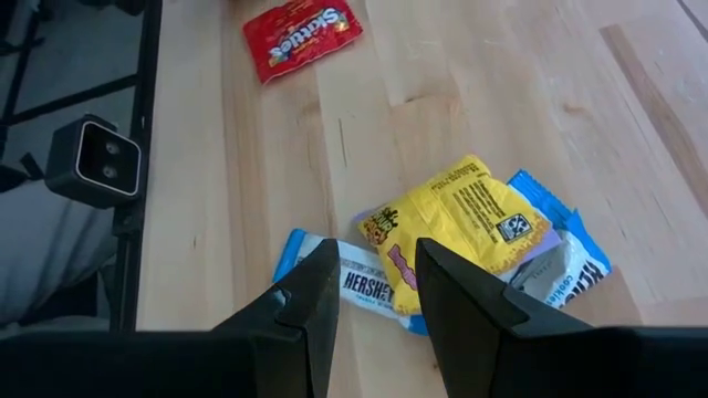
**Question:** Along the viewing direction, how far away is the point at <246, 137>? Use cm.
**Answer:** 26 centimetres

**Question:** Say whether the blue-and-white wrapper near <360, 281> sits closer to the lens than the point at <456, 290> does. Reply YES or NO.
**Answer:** NO

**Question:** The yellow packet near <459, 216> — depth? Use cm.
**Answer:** 17 centimetres

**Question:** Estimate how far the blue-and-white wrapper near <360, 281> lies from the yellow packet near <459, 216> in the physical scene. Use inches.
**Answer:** 2 inches

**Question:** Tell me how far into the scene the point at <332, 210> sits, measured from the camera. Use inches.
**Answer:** 9 inches

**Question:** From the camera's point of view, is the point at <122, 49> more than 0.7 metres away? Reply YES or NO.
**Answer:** YES

